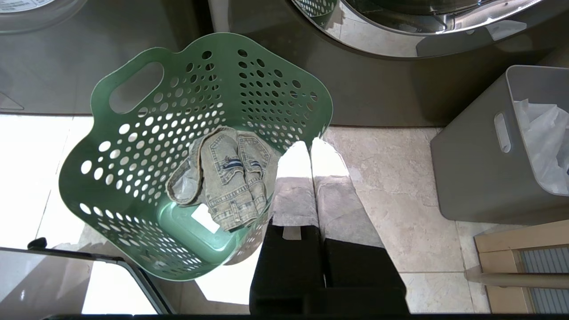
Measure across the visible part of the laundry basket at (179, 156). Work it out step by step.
Actual size ≈ 38.5 cm
Edges: (121, 250), (252, 41)
Size in pixels = √((252 - 121)² + (250 - 41)²) = 247 px
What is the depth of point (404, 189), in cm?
74.6
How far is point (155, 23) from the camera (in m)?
0.49
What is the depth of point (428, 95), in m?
0.65
